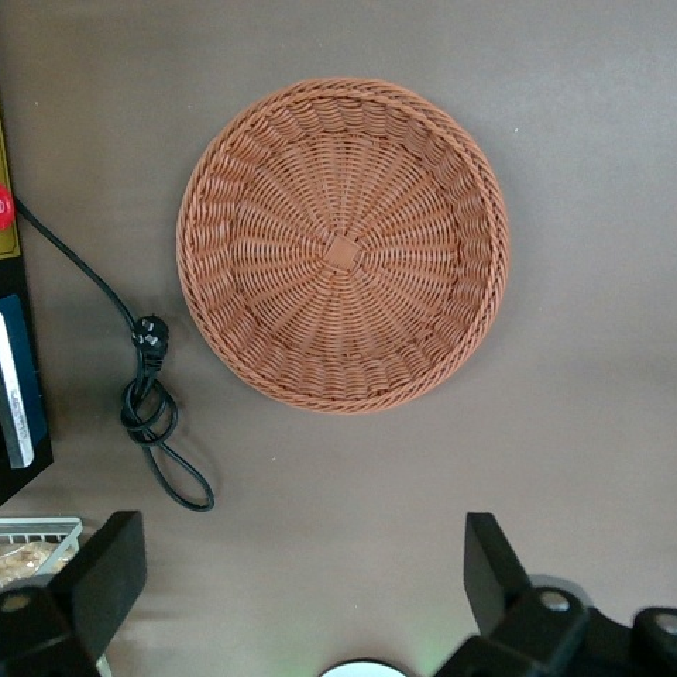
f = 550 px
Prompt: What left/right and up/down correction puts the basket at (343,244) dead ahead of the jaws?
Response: About 0.3 inches to the right and 3.4 inches up.

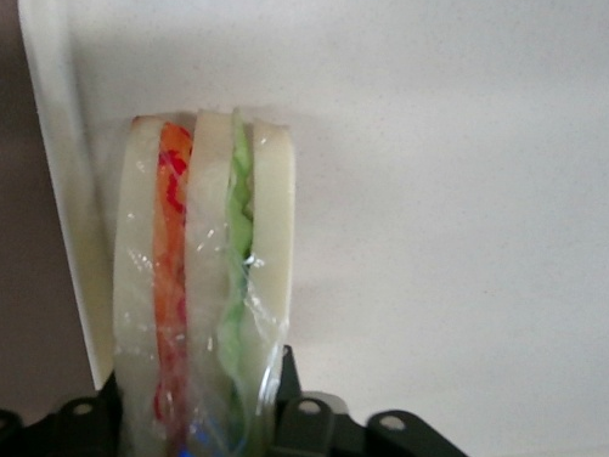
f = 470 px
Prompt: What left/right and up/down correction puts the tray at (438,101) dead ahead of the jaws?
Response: About 3.1 inches to the right and 3.6 inches up.

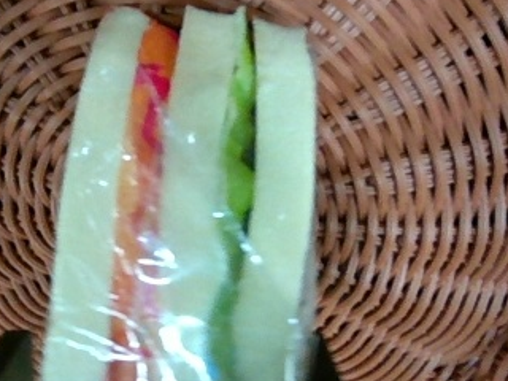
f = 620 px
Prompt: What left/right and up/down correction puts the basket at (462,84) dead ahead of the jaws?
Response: About 2.9 inches to the right and 2.8 inches up.

